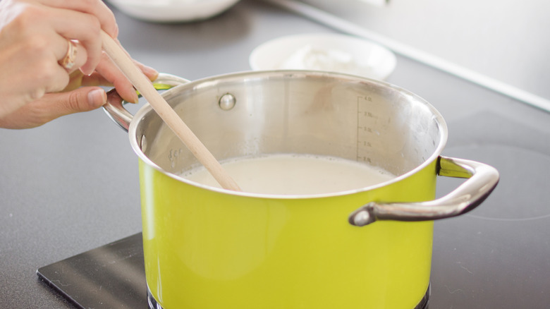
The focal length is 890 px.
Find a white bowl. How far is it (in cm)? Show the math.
Pixel: (325, 56)
Edges: (252, 51), (395, 60)
Span in the image = √((395 - 252)² + (60 - 51)²) = 143 px
True span ≈ 15.3 cm
Depth = focal length × true span / span in the image = 890 × 15.3 / 143 = 95.2 cm
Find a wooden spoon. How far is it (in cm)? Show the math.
Pixel: (166, 111)
Edges: (101, 31), (234, 190)
Span in the image = √((234 - 101)² + (190 - 31)²) = 207 px
True span ≈ 13.7 cm
Depth = focal length × true span / span in the image = 890 × 13.7 / 207 = 58.9 cm
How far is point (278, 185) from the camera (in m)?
0.700
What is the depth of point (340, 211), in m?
0.518
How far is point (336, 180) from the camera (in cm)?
71.0
